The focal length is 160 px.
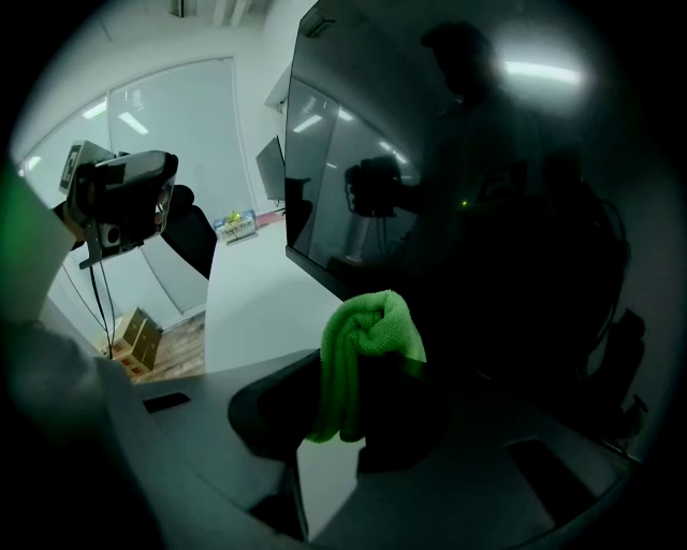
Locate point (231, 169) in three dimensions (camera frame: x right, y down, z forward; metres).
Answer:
(-0.992, -0.913, 1.132)

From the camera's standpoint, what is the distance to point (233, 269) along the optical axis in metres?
0.461

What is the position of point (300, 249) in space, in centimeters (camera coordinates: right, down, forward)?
(-5.4, -2.8, 19.8)

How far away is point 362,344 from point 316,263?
0.372 feet

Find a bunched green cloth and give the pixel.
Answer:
[374,329]

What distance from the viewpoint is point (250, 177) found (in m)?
1.256

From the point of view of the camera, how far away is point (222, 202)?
47.42 inches

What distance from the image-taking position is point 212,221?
3.965 ft

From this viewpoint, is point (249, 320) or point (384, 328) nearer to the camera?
point (384, 328)

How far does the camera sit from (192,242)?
1.983 ft

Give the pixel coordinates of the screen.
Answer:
(451, 204)

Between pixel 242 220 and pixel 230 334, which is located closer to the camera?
pixel 230 334

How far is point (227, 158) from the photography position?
3.506ft

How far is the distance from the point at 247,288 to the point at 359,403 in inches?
14.82

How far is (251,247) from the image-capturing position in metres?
0.606

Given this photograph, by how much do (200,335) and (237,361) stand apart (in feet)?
4.961

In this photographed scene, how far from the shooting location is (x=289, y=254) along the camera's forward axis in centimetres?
22.3

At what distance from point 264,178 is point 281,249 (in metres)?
0.952

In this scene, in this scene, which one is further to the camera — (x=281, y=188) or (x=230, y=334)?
(x=281, y=188)
